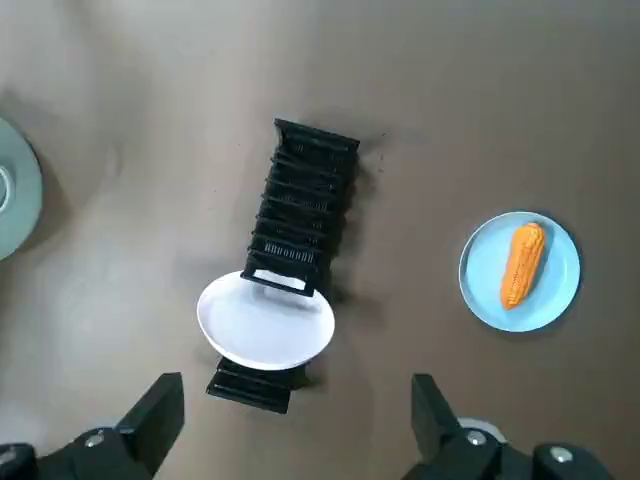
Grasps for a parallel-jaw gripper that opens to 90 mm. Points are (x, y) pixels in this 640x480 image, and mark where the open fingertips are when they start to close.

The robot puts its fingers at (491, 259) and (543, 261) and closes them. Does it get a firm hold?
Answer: Yes

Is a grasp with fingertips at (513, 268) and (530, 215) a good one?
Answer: No

